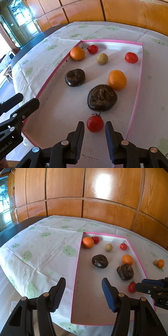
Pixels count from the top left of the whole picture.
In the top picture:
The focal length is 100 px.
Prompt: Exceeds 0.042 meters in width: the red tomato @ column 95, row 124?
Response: no

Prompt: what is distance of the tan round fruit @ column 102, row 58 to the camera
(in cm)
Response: about 20.7 centimeters

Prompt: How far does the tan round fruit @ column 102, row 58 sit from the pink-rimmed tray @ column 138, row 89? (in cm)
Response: about 11.0 centimeters

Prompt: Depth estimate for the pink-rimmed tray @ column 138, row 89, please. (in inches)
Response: about 5.6 inches

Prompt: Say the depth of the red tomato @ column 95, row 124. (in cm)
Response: about 13.8 centimeters

